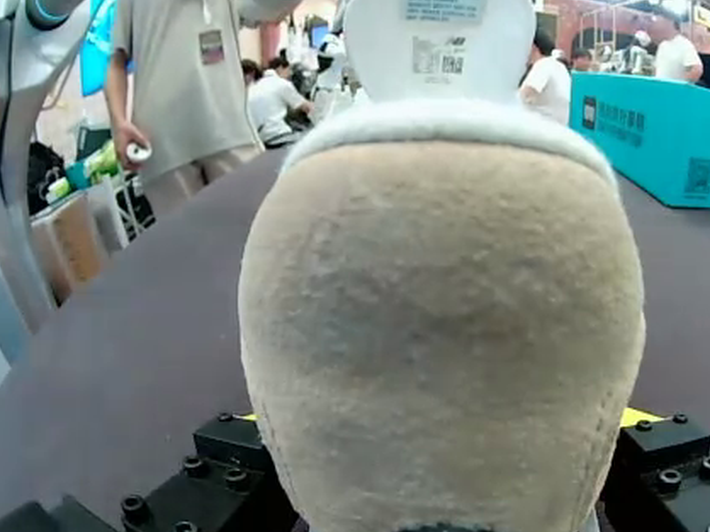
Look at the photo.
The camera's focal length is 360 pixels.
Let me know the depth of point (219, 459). The camera is 75 mm from point (219, 459).
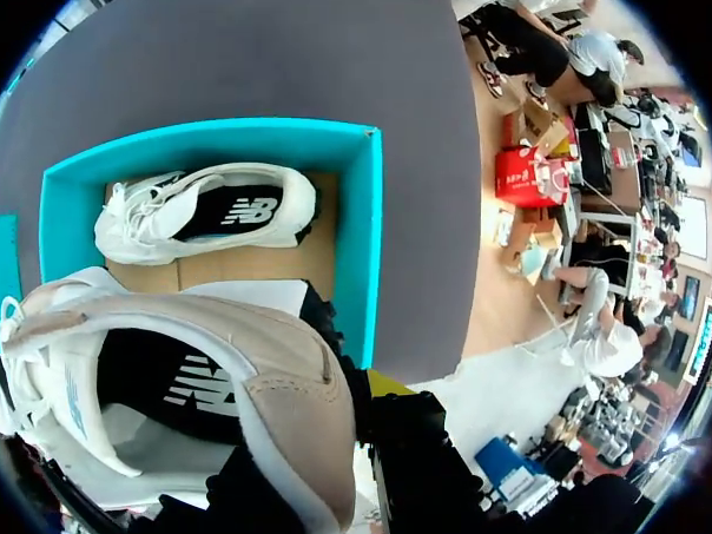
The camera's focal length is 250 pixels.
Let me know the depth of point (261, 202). The camera is 243 mm from point (261, 202).
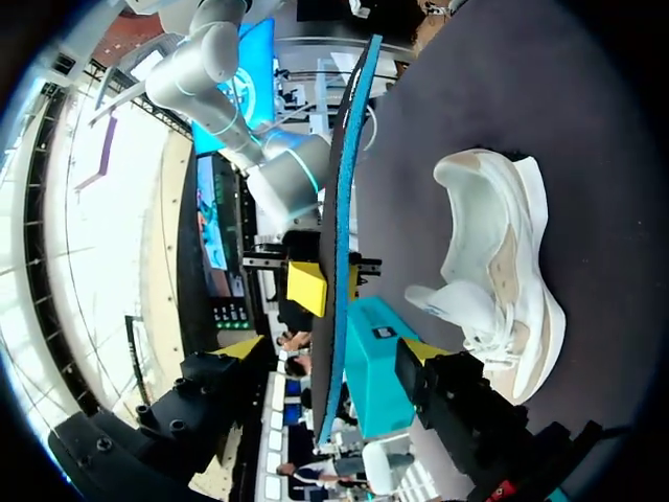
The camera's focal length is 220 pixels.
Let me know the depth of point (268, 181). The camera is 324 mm from point (268, 181).
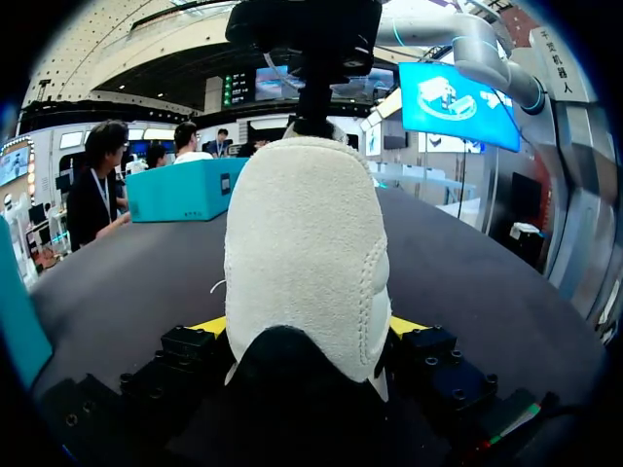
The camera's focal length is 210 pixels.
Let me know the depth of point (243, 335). The camera is 66 mm from point (243, 335).
